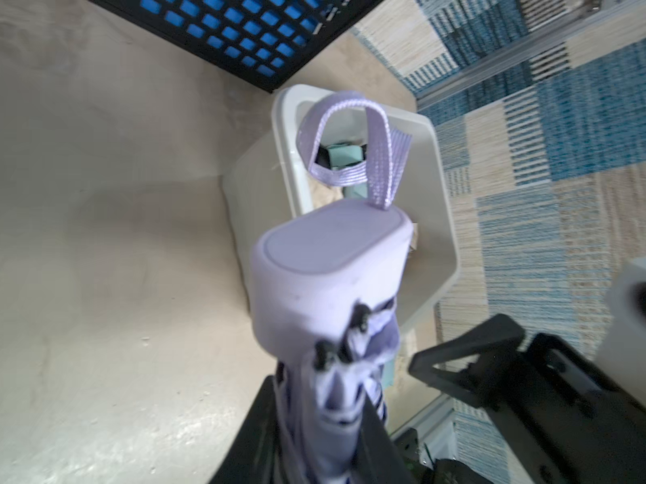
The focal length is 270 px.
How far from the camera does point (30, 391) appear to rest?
179mm

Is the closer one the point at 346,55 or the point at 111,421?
the point at 111,421

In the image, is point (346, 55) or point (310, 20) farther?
point (346, 55)

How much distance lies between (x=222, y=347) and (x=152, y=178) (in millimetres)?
170

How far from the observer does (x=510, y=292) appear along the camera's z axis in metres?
0.612

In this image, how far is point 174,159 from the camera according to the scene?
26.5cm

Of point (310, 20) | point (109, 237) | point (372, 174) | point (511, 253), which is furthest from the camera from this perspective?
point (511, 253)

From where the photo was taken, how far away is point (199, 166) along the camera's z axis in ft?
0.928

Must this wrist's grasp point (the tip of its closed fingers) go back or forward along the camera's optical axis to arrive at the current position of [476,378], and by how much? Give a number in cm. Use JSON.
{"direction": "forward", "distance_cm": 8.6}

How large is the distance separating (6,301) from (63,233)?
52 mm

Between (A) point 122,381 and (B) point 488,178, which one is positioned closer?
(A) point 122,381

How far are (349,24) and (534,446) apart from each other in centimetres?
35.7

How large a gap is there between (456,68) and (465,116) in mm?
117

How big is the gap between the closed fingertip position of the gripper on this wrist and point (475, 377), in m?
0.139

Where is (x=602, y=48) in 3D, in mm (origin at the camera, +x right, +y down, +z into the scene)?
(541, -351, 532)

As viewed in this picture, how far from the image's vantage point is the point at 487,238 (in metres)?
0.651

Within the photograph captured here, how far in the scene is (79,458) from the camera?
0.192 metres

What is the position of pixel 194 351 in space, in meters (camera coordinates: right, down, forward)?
(-0.123, 0.097, 0.255)

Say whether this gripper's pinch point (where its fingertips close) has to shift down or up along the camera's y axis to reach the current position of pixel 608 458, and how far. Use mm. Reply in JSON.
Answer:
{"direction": "down", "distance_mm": 58}

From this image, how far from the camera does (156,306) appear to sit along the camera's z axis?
0.238 meters

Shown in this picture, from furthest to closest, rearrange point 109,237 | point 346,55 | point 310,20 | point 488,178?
point 488,178
point 346,55
point 310,20
point 109,237

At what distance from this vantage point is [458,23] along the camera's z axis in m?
0.581

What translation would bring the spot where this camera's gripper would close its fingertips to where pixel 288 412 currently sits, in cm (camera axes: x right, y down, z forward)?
(-0.6, -0.6, -2.5)

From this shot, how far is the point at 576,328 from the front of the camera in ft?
1.750

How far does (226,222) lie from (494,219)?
0.617 meters

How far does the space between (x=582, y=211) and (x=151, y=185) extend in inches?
28.41

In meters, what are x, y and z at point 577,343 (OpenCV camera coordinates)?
(0.479, 0.179, 0.530)
